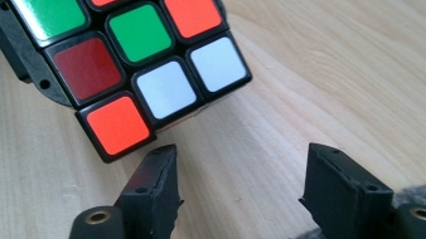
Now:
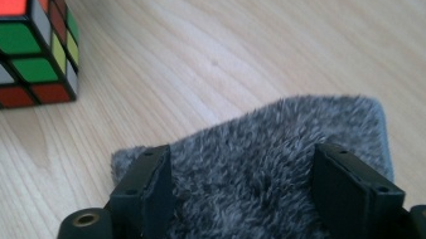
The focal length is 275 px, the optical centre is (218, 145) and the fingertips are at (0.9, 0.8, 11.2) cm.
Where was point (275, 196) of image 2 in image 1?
out of view
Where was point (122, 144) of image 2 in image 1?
[252, 226]
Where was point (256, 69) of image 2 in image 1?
[386, 158]
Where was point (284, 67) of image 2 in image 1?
[415, 157]
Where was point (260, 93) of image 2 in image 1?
[392, 184]
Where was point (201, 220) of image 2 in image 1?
out of view
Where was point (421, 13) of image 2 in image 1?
out of view
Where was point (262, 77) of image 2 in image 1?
[393, 166]
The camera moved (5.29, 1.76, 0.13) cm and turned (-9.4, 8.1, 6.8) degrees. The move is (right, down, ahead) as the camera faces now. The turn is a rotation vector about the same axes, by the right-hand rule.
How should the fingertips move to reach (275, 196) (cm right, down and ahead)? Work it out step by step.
Match in image 1: out of view, so can't triangulate
Depth by eye ≈ 10.7 cm
Right of the camera = (x − centre x) × depth ÷ focal length = (275 − 218) × 10.7 ÷ 275 = 2.2 cm
Down from the camera = (y − centre y) × depth ÷ focal length = (196 − 145) × 10.7 ÷ 275 = 2.0 cm
Offset = (right, down, depth) − fingertips = (2.2, 2.0, 10.7) − (0.9, 0.8, 11.2) = (1.3, 1.2, -0.5) cm
Is that point where the fingertips would close? yes
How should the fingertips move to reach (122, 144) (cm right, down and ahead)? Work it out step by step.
Match in image 1: (252, 226)
Lens distortion: small
Corrected for the turn = (252, 226) rotated by (9.4, -8.1, -6.8) degrees = (219, 176)
Shift in x = 219 − 122 = 97 px
Pixels from centre = 219 − 218 = 1 px
Depth = (focal length × move right − pixels from centre × move ahead) ÷ shift = (275 × 5.29 − 1 × 0.13) ÷ 97 = (1454.75 − 0.13) ÷ 97 = 1454.62 ÷ 97 = 15.0 cm
Right of the camera = (x − centre x) × depth ÷ focal length = (122 − 218) × 15.0 ÷ 275 = -5.2 cm
Down from the camera = (y − centre y) × depth ÷ focal length = (144 − 145) × 15.0 ÷ 275 = -0.1 cm
Offset = (right, down, depth) − fingertips = (-5.2, -0.1, 15.0) − (0.9, 0.8, 11.2) = (-6.1, -0.9, 3.8) cm
Is that point where the fingertips would close? no
